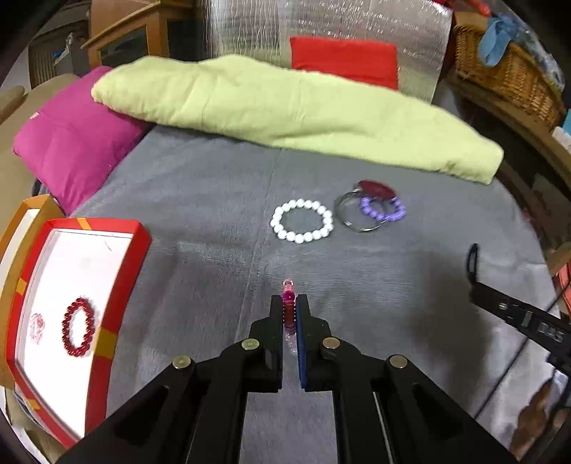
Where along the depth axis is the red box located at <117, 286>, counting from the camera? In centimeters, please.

15.3 cm

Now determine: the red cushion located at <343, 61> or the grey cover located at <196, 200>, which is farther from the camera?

the red cushion

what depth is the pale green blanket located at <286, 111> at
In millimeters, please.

293 mm

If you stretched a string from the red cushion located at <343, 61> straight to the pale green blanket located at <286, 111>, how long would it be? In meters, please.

0.560 m

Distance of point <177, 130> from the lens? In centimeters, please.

35.0 cm

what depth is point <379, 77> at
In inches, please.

22.0 in

